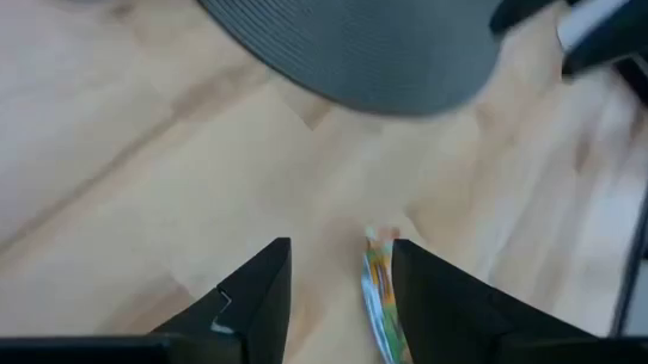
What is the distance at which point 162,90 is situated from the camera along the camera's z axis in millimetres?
223

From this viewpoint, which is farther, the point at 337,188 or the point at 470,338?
the point at 337,188

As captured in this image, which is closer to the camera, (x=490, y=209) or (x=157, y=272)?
(x=157, y=272)

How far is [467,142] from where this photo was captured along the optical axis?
1.117ft

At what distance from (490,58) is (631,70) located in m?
0.279

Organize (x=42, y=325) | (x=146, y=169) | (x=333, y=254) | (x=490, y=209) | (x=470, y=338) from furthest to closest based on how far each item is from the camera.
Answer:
(x=490, y=209), (x=333, y=254), (x=146, y=169), (x=42, y=325), (x=470, y=338)

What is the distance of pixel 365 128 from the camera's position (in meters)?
0.290

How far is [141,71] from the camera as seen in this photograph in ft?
0.721

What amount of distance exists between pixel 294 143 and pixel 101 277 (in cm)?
13.6

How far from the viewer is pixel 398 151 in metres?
0.298

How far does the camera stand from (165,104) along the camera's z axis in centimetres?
22.1

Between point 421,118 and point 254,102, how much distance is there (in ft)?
0.473

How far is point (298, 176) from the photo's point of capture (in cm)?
25.0

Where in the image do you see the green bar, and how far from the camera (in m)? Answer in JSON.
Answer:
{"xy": [379, 291], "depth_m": 0.243}

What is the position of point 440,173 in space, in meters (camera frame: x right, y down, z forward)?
(0.093, -0.007, 0.314)

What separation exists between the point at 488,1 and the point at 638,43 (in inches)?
11.71

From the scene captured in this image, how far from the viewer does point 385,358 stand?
235mm

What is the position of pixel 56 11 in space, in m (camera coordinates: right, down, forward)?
(-0.147, -0.094, 0.206)
